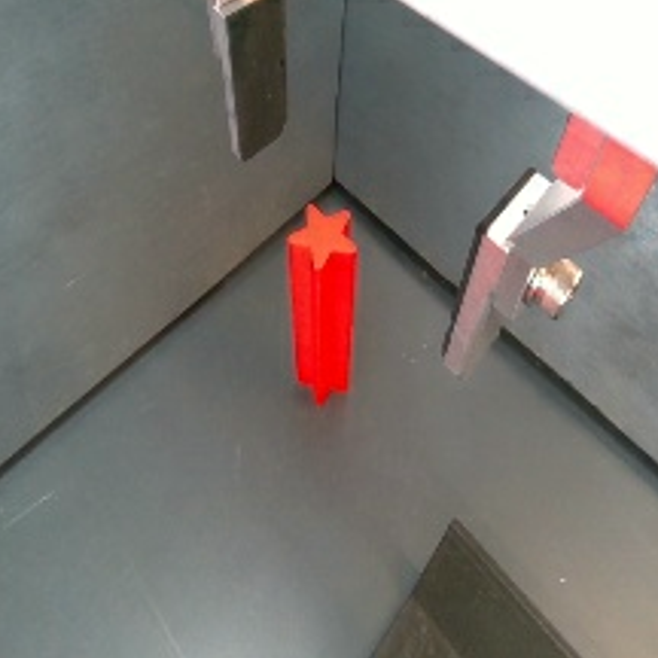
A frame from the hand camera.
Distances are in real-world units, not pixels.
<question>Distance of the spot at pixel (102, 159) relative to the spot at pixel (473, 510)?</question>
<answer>28.5 cm.</answer>
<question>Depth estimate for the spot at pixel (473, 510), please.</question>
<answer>28.3 cm.</answer>
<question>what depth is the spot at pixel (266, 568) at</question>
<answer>26.6 cm.</answer>
